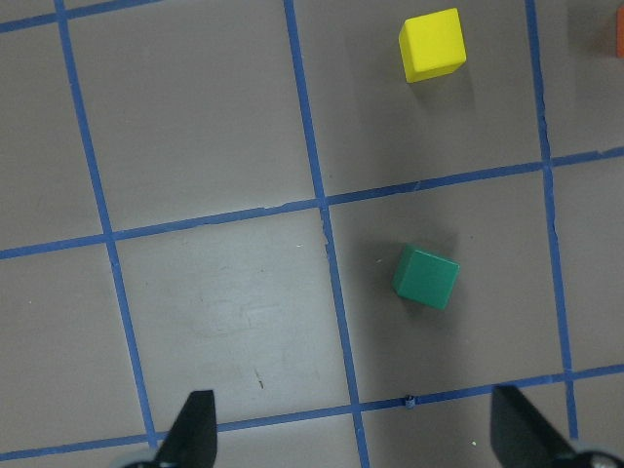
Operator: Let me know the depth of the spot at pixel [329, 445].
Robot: about 52.5 centimeters
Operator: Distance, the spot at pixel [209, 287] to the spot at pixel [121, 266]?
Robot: about 10.1 centimeters
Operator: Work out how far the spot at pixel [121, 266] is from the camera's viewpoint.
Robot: about 50.7 centimeters
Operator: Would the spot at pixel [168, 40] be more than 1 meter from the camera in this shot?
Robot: no
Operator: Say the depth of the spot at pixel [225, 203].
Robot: about 49.5 centimeters
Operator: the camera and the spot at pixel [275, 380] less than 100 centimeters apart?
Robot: yes
